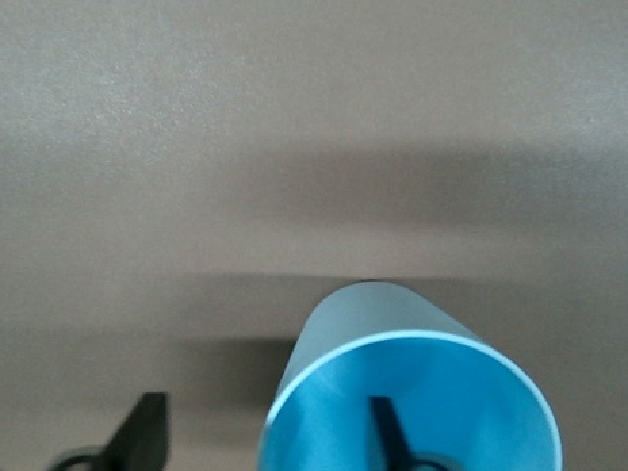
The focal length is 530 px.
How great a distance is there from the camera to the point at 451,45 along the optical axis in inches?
7.55

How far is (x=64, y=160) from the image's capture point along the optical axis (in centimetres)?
19.7

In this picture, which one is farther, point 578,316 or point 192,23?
point 578,316

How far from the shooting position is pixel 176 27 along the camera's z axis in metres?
0.189

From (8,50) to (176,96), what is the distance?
0.064 metres

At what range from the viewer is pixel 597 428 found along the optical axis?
220mm

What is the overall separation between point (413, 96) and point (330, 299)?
0.082m

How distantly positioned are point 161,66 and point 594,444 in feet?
0.761

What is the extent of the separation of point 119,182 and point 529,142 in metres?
0.156

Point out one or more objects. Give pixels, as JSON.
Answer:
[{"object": "cup", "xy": [412, 429]}]

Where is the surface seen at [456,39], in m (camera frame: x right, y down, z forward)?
(0.052, -0.071, 0.191)

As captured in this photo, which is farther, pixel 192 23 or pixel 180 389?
pixel 180 389

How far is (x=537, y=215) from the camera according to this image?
0.668ft

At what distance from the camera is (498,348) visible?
0.213 metres

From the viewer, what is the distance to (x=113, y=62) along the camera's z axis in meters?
0.191

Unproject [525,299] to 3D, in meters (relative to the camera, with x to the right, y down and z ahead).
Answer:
(0.084, 0.026, 0.210)

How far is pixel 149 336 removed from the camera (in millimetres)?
210
